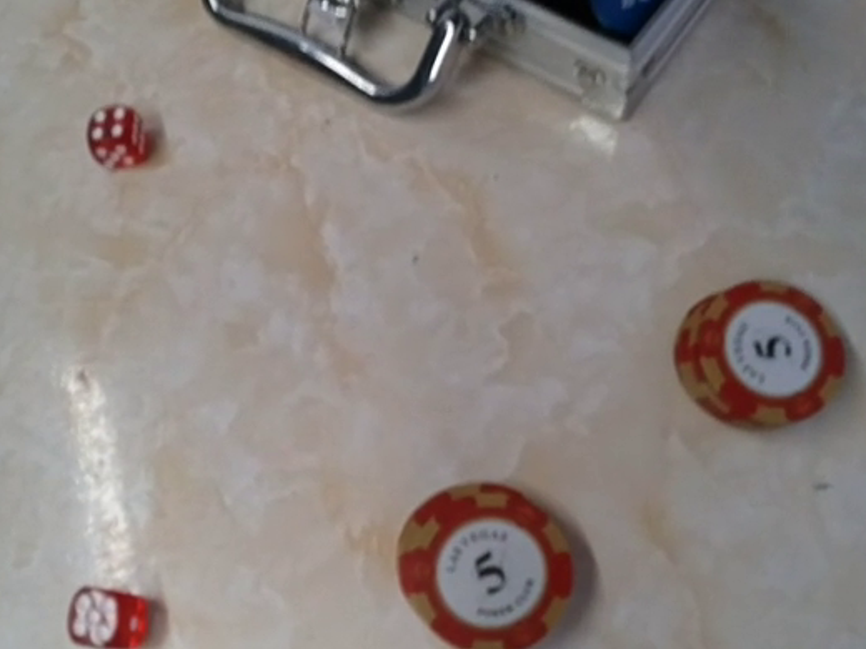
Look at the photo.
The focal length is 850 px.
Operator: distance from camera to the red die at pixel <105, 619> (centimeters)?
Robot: 20.4 centimeters.
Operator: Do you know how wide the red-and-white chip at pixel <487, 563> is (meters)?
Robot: Best guess: 0.044 meters.
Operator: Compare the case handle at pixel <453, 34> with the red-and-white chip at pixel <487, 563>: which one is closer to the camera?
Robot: The red-and-white chip is closest.
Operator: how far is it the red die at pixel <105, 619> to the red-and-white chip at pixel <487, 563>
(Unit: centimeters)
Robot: Estimated: 9.8 centimeters.
